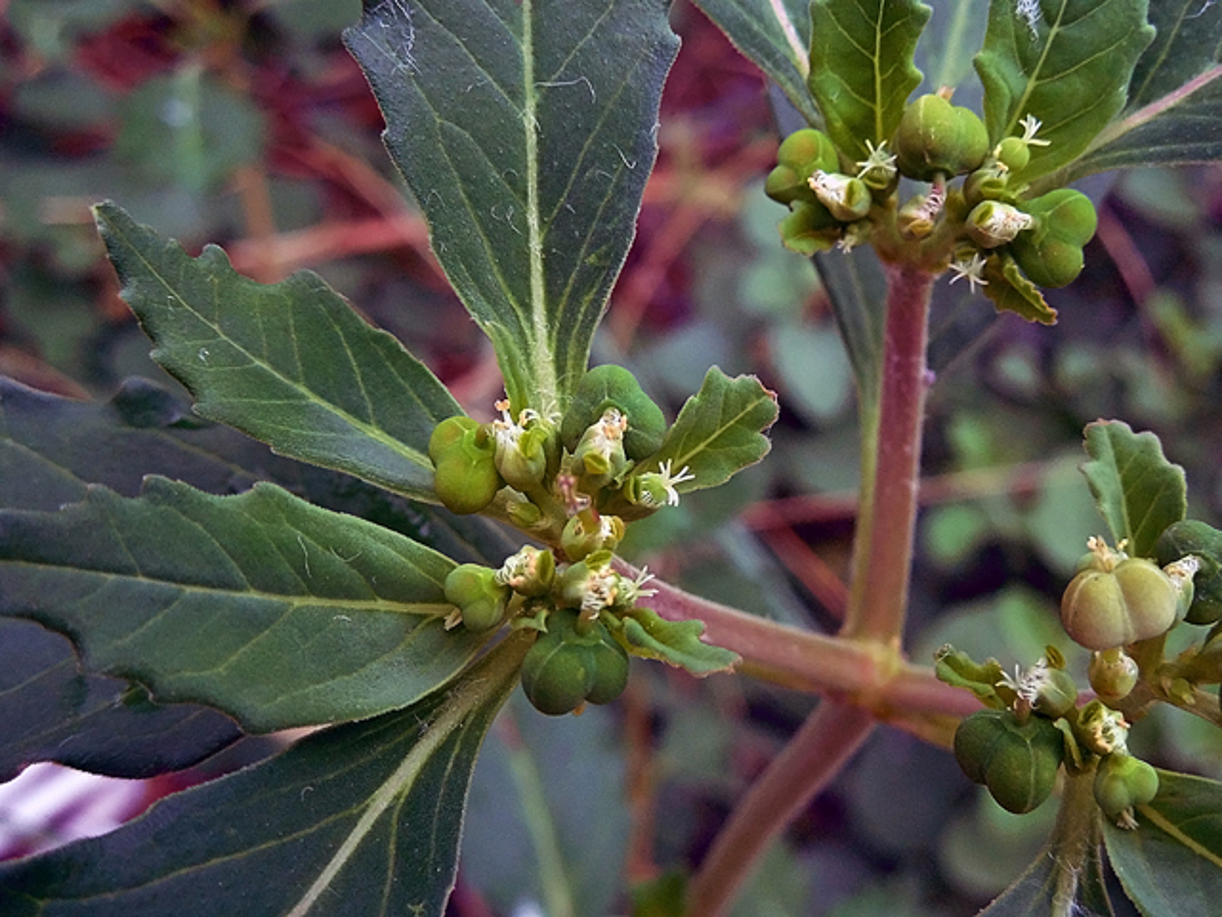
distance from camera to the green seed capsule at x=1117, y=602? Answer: 6.3 centimeters
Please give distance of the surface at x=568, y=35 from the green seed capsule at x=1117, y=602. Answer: 3.3 centimeters
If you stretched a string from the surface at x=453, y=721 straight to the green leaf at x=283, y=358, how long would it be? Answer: 1.7 centimeters
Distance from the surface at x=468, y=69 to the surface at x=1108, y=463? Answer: 3.3 centimeters
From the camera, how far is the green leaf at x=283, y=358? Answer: 6.7 centimeters
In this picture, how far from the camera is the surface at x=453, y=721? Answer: 6.8 centimeters
